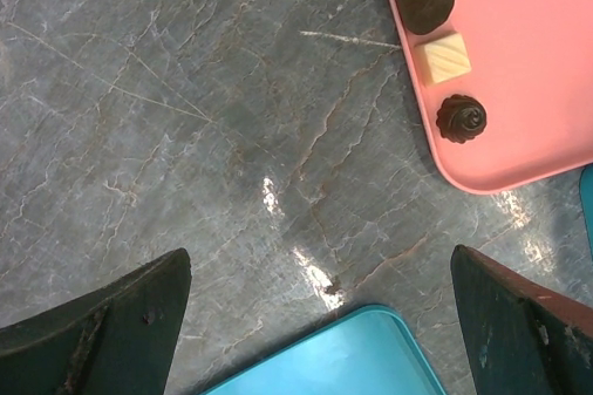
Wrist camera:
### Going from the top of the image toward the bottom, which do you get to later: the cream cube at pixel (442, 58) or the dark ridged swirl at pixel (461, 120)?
The dark ridged swirl

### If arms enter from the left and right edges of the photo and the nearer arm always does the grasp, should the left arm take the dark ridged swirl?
No

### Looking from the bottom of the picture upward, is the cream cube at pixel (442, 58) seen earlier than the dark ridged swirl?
No

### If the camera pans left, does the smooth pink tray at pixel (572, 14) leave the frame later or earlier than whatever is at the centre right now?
Earlier

